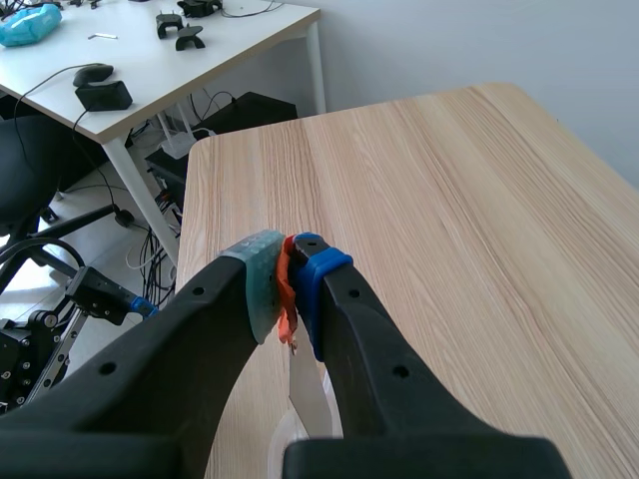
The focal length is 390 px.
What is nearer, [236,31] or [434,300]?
[434,300]

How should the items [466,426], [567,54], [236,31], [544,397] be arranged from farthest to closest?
1. [236,31]
2. [567,54]
3. [544,397]
4. [466,426]

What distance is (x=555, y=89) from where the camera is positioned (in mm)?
828

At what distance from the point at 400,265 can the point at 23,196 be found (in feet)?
3.887

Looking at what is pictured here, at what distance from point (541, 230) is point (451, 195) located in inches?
4.71

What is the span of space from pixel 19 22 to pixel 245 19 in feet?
2.192

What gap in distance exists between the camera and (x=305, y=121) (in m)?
0.695

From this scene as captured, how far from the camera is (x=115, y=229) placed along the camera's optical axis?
1.652 metres

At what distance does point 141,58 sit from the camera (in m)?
0.991

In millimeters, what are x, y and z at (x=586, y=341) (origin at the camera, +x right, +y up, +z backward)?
(255, -102, -377)

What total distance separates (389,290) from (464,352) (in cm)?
10.2

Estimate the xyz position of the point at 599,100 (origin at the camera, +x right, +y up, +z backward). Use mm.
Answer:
(557, 280, -785)

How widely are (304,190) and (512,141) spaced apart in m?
0.329

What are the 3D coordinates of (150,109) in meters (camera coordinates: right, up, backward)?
(-0.373, 0.273, -0.823)

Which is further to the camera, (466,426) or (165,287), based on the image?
(165,287)

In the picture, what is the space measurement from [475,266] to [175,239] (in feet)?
2.612

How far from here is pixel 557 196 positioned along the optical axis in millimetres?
510

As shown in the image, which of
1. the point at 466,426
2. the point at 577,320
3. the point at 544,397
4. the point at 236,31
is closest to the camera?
the point at 466,426

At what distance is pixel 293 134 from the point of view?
2.204 ft

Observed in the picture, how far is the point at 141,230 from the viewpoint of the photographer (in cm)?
163.0

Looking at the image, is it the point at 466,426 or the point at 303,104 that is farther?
the point at 303,104

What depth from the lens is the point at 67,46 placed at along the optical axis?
1.122m

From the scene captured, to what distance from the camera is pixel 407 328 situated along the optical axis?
409 millimetres
